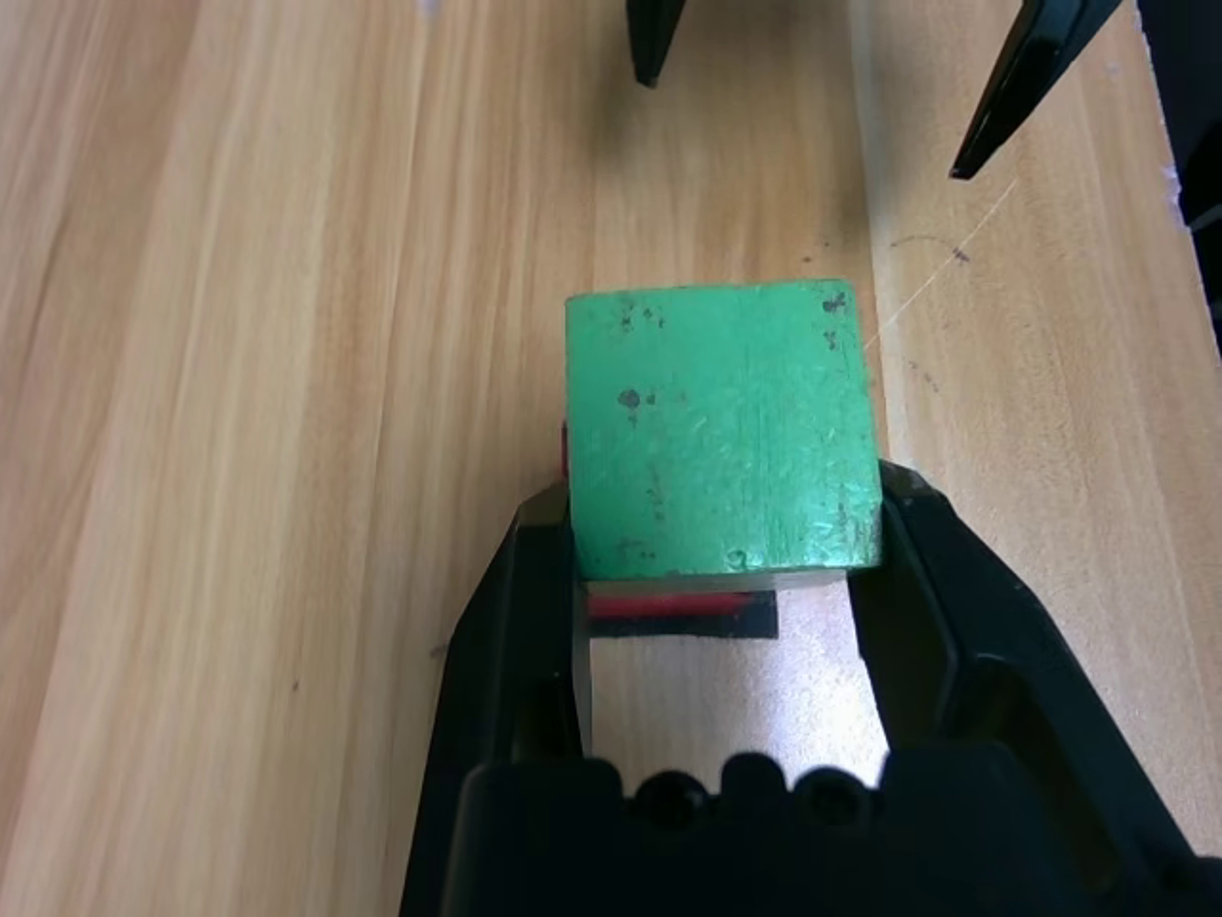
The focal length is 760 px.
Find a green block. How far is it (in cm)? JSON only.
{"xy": [724, 430], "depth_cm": 11.2}
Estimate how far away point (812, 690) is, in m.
0.186
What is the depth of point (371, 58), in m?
0.246
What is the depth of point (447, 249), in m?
0.229
